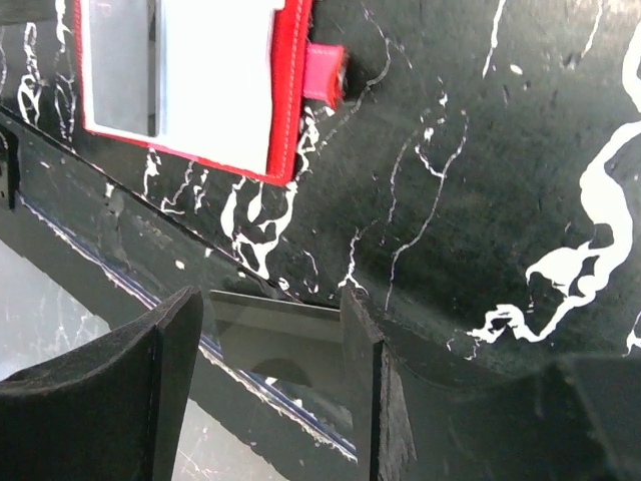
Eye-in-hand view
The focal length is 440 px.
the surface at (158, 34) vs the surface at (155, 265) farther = The surface at (155, 265)
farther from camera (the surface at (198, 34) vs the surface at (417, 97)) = The surface at (198, 34)
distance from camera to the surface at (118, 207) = 28.5 centimetres
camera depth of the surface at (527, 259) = 16.9 centimetres
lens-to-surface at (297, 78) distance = 18.7 centimetres
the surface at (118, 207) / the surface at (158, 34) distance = 12.3 centimetres
